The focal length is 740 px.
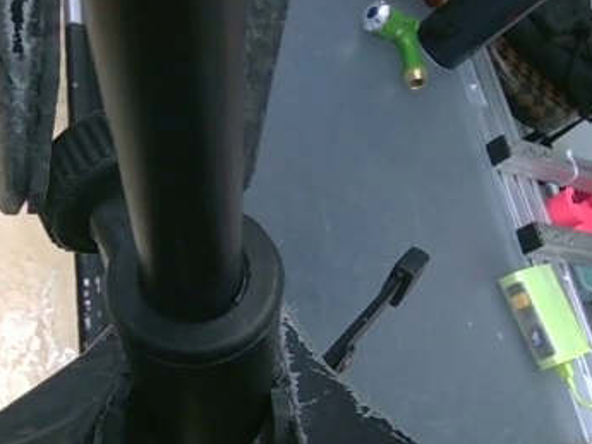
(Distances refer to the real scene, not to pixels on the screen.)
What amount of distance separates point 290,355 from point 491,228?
722 mm

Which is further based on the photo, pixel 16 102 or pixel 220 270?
pixel 16 102

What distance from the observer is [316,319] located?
22.81 inches

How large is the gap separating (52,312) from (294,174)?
0.852 feet

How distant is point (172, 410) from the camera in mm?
92

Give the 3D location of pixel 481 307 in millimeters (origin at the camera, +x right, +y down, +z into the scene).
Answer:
(177, 82, 724)

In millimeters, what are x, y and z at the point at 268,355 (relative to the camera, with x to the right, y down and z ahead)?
(-3, 16, 90)

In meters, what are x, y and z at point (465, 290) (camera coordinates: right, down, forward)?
(0.162, 0.065, 0.722)

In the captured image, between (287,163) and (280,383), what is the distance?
1.787ft

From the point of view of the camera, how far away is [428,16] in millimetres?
885

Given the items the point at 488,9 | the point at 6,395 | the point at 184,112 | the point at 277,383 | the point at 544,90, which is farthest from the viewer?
the point at 544,90

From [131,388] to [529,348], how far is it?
2.297 ft

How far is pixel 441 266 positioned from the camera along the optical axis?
0.712 metres

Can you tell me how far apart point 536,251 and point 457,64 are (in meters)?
0.247

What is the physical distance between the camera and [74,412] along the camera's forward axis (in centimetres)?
8.6

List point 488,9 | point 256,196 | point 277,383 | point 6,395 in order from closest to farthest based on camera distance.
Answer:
point 277,383 → point 6,395 → point 256,196 → point 488,9

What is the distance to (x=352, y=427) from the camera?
0.084 meters

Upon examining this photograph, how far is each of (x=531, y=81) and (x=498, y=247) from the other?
706 millimetres

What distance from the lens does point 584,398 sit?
0.759 m

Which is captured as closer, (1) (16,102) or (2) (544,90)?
(1) (16,102)

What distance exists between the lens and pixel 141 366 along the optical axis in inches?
3.33

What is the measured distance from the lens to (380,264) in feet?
2.155

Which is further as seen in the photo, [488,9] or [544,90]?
[544,90]
